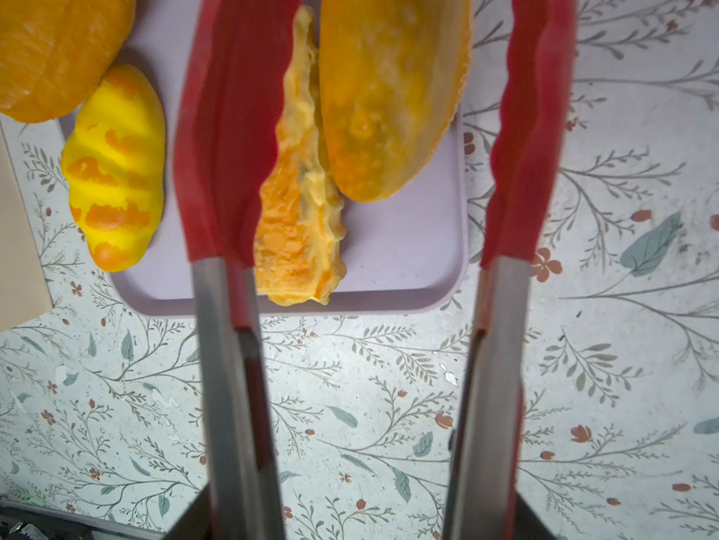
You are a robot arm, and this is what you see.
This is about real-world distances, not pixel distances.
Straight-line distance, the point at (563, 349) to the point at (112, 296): 34 centimeters.
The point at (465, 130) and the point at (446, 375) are 14 centimeters apart.
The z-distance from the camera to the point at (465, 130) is 17 centimeters.
